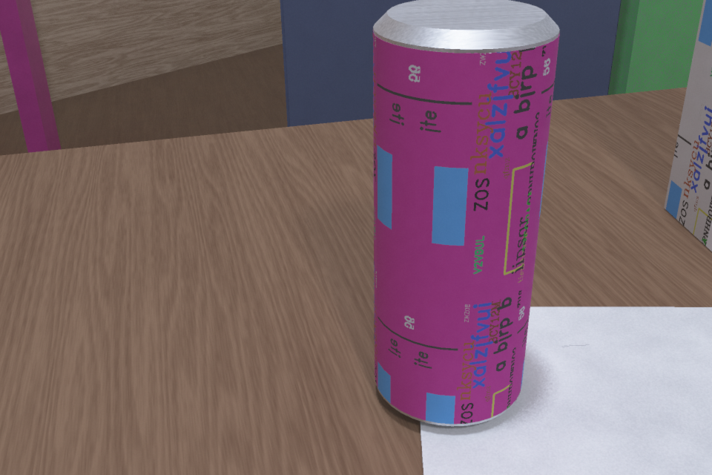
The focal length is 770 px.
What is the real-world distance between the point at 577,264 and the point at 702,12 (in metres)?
0.133

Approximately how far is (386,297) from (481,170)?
57 millimetres

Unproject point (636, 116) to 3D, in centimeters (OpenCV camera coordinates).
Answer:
(20.0, -8.6, 54.5)

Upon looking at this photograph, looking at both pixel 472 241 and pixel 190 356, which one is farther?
pixel 190 356

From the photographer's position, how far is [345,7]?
59.78 inches

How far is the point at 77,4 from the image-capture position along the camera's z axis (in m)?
2.751

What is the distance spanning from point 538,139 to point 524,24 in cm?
3.3

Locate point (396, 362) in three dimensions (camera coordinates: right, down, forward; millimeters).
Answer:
(13, 42, 254)

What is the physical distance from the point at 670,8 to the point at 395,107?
1705 mm

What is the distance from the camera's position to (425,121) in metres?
0.210

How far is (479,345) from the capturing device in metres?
0.241

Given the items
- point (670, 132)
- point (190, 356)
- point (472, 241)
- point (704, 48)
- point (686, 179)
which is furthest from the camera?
point (670, 132)

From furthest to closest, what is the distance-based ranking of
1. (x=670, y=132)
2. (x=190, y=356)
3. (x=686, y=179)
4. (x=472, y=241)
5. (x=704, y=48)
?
(x=670, y=132)
(x=686, y=179)
(x=704, y=48)
(x=190, y=356)
(x=472, y=241)

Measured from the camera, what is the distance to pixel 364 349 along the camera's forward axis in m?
0.304

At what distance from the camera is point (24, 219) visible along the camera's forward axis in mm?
414

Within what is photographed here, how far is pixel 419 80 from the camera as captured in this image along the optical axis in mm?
205

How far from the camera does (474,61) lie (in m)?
0.199

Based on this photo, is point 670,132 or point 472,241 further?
point 670,132

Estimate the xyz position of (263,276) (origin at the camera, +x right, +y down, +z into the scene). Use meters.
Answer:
(-0.043, 0.018, 0.356)

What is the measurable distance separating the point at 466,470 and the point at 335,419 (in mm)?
50

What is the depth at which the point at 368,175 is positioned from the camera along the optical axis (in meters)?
0.459

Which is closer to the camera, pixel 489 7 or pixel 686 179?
pixel 489 7

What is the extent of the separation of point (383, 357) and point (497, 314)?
45 mm
